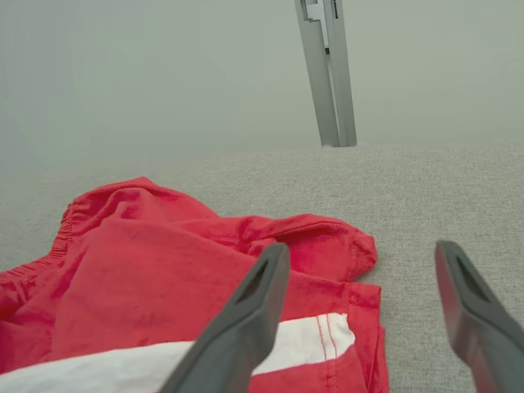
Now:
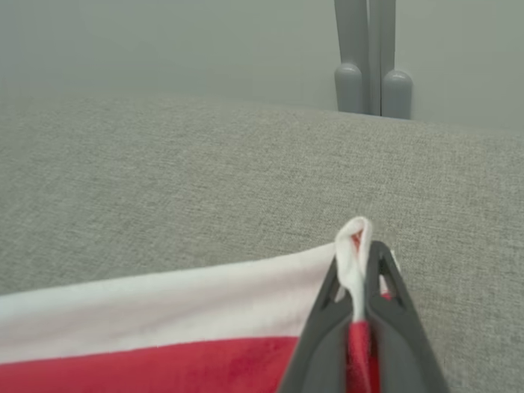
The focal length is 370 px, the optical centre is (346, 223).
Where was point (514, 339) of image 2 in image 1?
[418, 178]
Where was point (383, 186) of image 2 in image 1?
[361, 154]
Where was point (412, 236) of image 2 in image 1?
[376, 163]
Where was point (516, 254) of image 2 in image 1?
[418, 161]
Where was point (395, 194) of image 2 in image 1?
[366, 155]
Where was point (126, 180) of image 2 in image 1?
[240, 168]
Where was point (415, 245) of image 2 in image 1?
[378, 165]
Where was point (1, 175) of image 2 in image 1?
[168, 177]
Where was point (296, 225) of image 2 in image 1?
[326, 167]
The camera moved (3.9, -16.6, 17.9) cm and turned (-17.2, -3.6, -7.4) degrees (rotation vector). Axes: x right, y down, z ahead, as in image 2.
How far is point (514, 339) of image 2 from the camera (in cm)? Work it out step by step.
In image 1: (418, 178)
Lens distortion: small
Corrected for the turn = (418, 178) rotated by (17.2, 3.6, 7.4) degrees = (463, 69)
Disparity in y = 69 − 339 = -270 px
Pixels from centre = 69 − 223 = -154 px
Depth = (focal length × move down − pixels from centre × move ahead) / disparity = (370 × (-16.6) − (-154) × 17.9) / (-270) = (-6142 − (-2756.6)) / (-270) = -3385.4 / (-270) = 12.5 cm
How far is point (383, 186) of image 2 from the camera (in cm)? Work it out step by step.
In image 1: (361, 154)
Lens distortion: small
Corrected for the turn = (361, 154) rotated by (17.2, 3.6, 7.4) degrees = (405, 32)
Disparity in y = 32 − 186 = -154 px
Pixels from centre = 32 − 223 = -191 px
Depth = (focal length × move down − pixels from centre × move ahead) / disparity = (370 × (-16.6) − (-191) × 17.9) / (-154) = (-6142 − (-3418.9)) / (-154) = -2723.1 / (-154) = 17.7 cm
